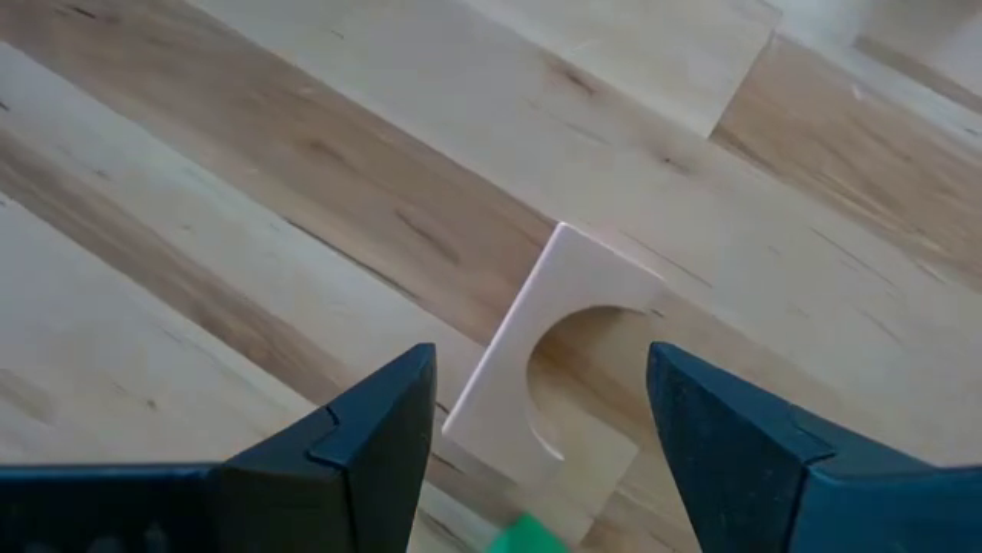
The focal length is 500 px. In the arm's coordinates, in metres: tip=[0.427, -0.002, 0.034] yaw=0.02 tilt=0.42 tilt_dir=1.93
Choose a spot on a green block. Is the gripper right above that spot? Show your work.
Green block: pixel (533, 532)
Where the gripper would land: (557, 344)
Error right in the image ≈ -0.007 m
Error up in the image ≈ -0.055 m
Image right, in the arm's axes = (cos(yaw), sin(yaw)) = (cos(0.02), sin(0.02)) = (1.000, 0.020)
Image up, in the arm's axes = (-sin(yaw), cos(yaw)) = (-0.020, 1.000)
Move = error right × image right + error up × image up = -0.007 × (1.000, 0.020) + (-0.055) × (-0.020, 1.000) = (-0.006, -0.055) m
New position = tip + move = (0.427, -0.002) + (-0.006, -0.055) = (0.421, -0.057) m
Distance to move = √((-0.006)² + (-0.055)²) = 0.055 m
Lined up (within 0.02 m)? 0.055 ≥ 0.02, so no
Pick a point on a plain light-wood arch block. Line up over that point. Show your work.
Plain light-wood arch block: pixel (585, 277)
Where the gripper would land: (557, 344)
Error right in the image ≈ 0.008 m
Error up in the image ≈ 0.021 m
Image right, in the arm's axes = (cos(yaw), sin(yaw)) = (cos(0.02), sin(0.02)) = (1.000, 0.020)
Image up, in the arm's axes = (-sin(yaw), cos(yaw)) = (-0.020, 1.000)
Move = error right × image right + error up × image up = 0.008 × (1.000, 0.020) + 0.021 × (-0.020, 1.000) = (0.008, 0.021) m
New position = tip + move = (0.427, -0.002) + (0.008, 0.021) = (0.435, 0.019) m
Distance to move = √(0.008² + 0.021²) = 0.022 m
Lined up before the move (within 0.02 m)? 0.022 ≥ 0.02, so no
